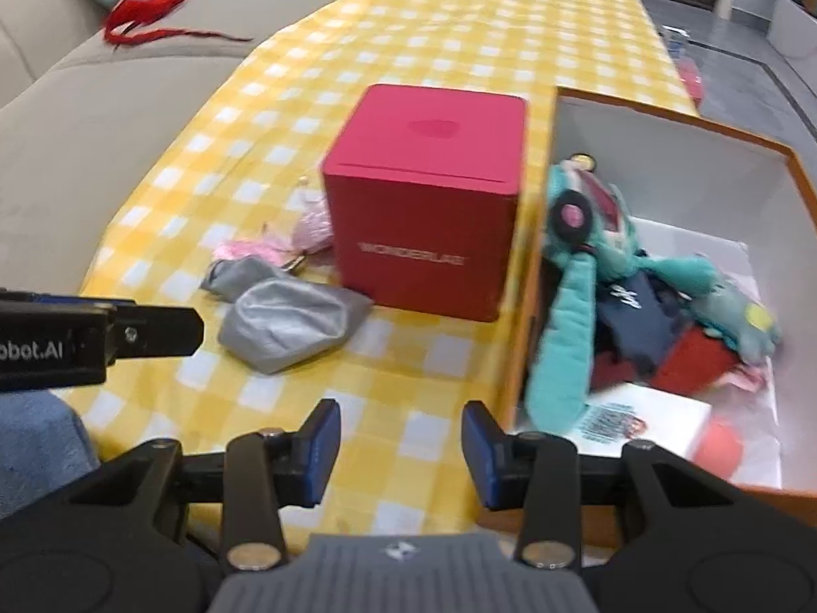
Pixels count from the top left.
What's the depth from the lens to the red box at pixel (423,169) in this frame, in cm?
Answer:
27.3 cm
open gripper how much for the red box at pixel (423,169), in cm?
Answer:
10.8 cm
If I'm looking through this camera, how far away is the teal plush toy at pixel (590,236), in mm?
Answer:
293 mm
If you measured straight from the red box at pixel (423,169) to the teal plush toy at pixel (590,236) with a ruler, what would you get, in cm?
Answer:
11.1 cm
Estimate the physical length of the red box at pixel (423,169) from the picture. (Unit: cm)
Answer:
15.5 cm
